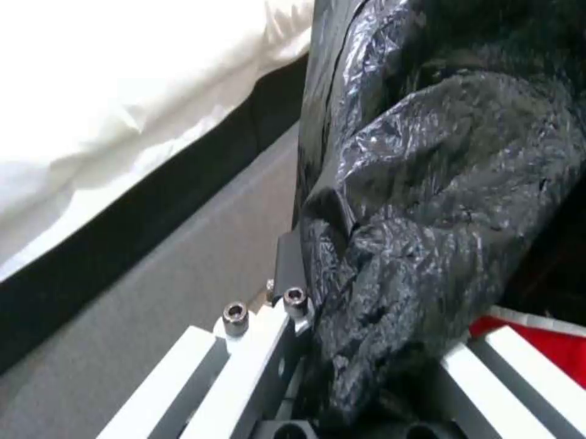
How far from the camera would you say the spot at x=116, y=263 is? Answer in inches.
Approximately 14.8 in

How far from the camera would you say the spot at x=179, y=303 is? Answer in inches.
Approximately 17.8 in

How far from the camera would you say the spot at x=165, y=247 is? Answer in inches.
Approximately 16.6 in

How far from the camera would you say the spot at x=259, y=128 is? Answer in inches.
Approximately 22.2 in

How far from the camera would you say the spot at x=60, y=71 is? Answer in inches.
Approximately 10.0 in

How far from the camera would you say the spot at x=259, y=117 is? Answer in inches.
Approximately 21.8 in

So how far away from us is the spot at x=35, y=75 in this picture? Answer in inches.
Approximately 9.4 in

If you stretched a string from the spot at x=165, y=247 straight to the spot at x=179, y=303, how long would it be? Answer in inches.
Approximately 2.8 in

